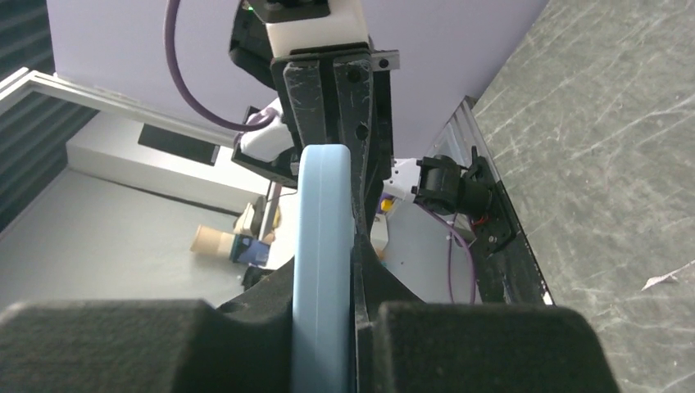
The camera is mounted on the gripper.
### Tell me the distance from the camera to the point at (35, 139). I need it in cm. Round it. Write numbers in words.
two hundred sixty-nine centimetres

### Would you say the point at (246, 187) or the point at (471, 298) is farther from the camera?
the point at (246, 187)

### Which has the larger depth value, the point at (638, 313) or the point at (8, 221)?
the point at (8, 221)

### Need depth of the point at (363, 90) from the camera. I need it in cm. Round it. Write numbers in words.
twenty-one centimetres

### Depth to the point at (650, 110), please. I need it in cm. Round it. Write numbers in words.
forty centimetres

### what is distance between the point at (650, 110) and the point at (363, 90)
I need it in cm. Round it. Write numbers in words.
thirty-nine centimetres

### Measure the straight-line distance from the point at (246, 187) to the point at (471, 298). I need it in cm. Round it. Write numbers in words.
three hundred three centimetres

